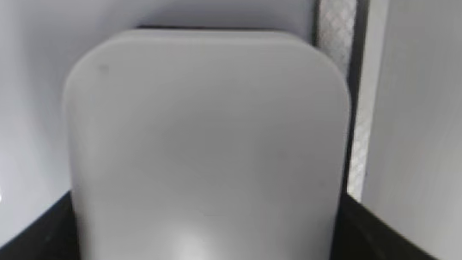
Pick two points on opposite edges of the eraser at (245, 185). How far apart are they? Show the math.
True size: about 6.0 cm
Edge pixels: (72, 185), (341, 185)
Size in the image = 341 - 72 = 269 px
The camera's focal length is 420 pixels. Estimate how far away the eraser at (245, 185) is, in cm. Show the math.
Distance from the camera = focal length * true size / size in the image = 420 * 6.0 / 269 = 9.4 cm
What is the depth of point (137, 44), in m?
0.084
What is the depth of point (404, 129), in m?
0.146
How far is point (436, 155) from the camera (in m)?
0.151
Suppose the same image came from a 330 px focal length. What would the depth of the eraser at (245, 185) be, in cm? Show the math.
Distance from the camera = focal length * true size / size in the image = 330 * 6.0 / 269 = 7.4 cm
